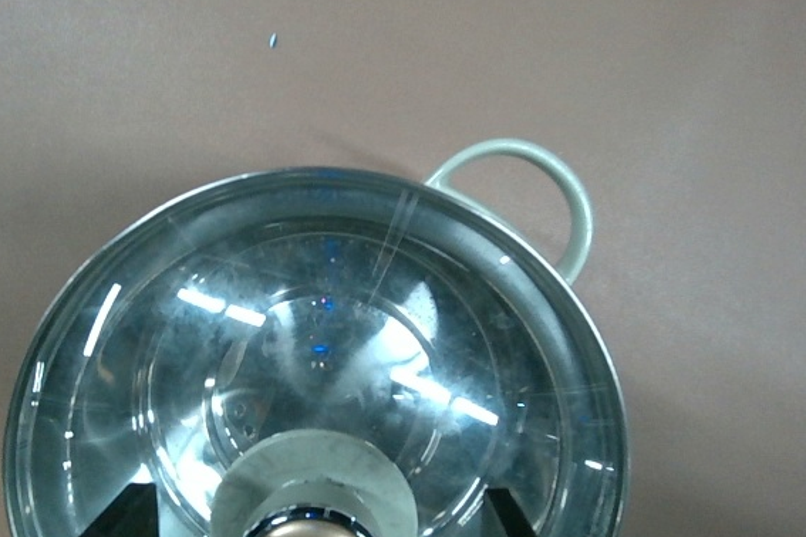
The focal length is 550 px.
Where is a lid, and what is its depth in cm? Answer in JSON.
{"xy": [273, 299], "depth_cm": 26.4}
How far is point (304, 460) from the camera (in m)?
0.170
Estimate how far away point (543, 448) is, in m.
0.236
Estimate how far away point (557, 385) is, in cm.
21.9
